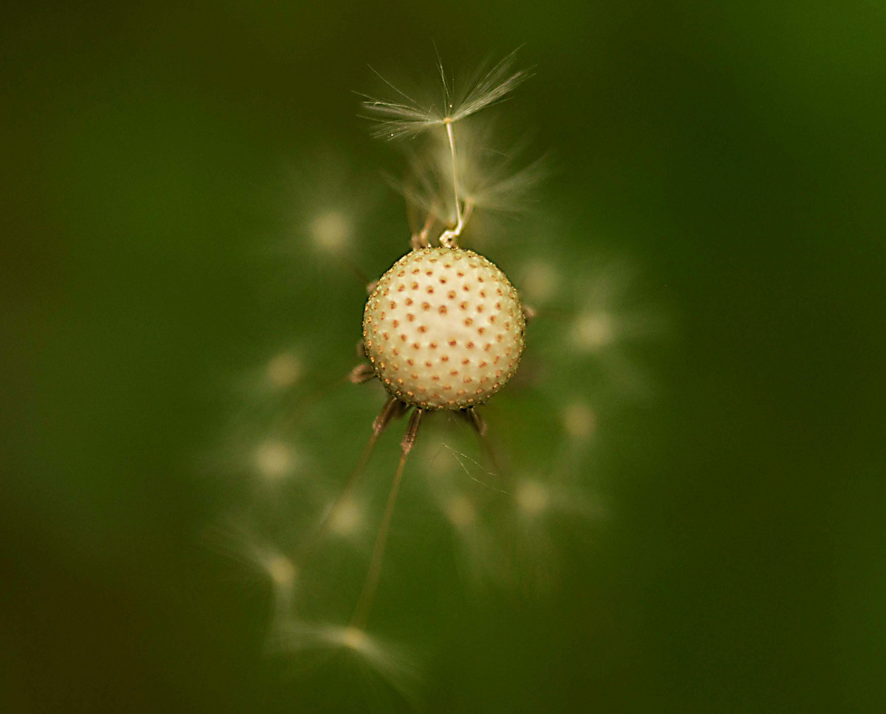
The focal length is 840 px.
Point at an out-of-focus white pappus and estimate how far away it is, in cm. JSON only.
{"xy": [352, 646], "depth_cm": 5.8}
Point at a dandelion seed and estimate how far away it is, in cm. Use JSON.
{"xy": [450, 109], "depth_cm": 5.4}
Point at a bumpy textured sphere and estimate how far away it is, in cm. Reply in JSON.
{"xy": [443, 329], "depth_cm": 4.6}
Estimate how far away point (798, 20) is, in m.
0.06
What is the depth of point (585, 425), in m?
0.06
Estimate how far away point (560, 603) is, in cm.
6.0
